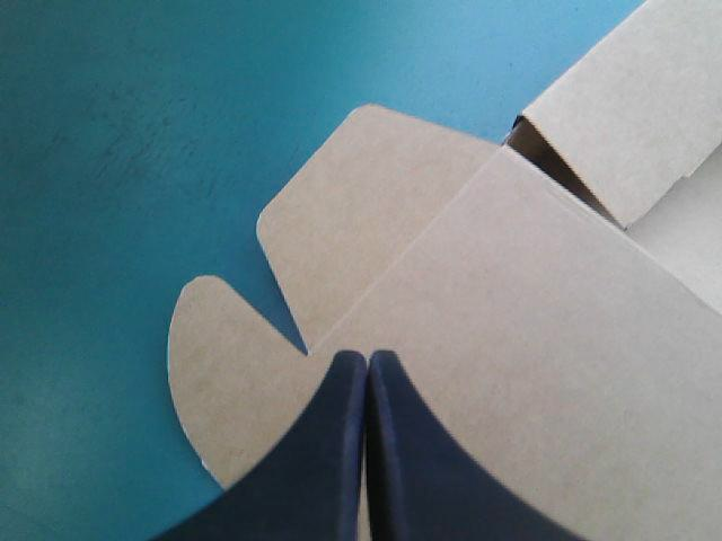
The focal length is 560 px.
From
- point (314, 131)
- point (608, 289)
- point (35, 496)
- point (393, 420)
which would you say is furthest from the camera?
point (314, 131)

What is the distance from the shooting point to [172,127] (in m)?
0.471

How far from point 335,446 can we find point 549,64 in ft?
1.531

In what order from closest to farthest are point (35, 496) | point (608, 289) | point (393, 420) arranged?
point (393, 420), point (608, 289), point (35, 496)

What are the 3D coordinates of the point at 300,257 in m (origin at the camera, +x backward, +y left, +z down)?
(-0.394, 0.042, 0.009)

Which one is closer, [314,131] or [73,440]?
[73,440]

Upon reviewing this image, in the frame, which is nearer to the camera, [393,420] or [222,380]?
[393,420]

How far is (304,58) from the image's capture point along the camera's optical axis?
495 mm

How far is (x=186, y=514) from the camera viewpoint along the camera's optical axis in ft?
1.176

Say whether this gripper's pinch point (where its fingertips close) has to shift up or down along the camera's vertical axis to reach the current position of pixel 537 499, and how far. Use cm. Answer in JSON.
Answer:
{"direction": "down", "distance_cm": 9.3}

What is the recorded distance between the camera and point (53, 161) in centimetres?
46.3

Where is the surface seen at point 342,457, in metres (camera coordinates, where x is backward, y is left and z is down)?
(-0.078, 0.002, 0.030)

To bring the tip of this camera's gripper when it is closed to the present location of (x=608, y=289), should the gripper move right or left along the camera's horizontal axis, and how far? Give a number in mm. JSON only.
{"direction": "right", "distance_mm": 133}

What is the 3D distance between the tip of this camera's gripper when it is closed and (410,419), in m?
0.034

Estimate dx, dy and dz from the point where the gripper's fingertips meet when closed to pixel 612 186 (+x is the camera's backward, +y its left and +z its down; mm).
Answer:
(-217, -151, -67)

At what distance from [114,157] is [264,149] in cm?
12.4

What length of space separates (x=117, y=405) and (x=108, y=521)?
0.236ft

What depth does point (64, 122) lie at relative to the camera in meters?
0.478

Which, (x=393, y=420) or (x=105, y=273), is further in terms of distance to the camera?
(x=105, y=273)

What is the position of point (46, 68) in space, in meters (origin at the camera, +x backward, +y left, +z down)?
(-0.500, 0.278, -0.157)

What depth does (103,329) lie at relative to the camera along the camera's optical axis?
40.8 cm

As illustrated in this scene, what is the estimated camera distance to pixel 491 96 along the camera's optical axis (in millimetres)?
469

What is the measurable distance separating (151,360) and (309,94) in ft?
0.819

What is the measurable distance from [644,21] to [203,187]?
33.7 centimetres

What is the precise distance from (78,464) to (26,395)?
0.212ft

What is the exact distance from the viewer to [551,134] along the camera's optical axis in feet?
1.131

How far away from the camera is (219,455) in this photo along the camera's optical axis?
0.367m
